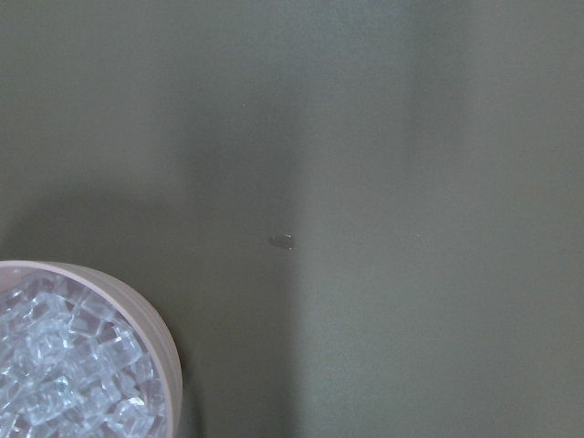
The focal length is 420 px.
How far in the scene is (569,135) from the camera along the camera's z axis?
1.054ft

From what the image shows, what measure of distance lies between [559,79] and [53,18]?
41.3 cm

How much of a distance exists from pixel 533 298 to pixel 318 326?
17.1 cm

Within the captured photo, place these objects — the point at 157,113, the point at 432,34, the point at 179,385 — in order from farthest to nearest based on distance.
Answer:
the point at 157,113
the point at 432,34
the point at 179,385

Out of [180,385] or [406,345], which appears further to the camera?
[406,345]

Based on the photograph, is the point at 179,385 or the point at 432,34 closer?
the point at 179,385

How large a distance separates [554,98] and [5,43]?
0.454 meters

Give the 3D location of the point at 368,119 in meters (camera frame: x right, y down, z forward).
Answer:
(0.060, -0.078, 0.336)

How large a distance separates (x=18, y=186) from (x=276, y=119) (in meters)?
0.235

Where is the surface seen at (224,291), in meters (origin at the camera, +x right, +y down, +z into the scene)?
(-0.058, 0.063, 0.357)

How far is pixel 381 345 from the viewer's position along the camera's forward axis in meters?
0.346

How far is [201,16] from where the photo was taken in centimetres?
34.4

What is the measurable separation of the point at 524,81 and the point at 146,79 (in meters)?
0.301

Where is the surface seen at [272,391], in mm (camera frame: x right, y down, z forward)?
(-18, 147, 358)

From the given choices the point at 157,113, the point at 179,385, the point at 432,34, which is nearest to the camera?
the point at 179,385

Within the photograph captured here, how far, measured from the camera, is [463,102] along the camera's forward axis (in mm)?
328

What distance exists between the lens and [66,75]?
0.358 metres

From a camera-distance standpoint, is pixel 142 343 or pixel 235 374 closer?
pixel 142 343

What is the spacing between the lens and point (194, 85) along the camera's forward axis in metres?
0.348

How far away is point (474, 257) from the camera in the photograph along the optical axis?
33.4cm

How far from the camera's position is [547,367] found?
33.4 cm

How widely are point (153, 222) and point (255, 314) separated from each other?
0.382ft

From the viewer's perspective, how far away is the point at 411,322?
0.343 metres
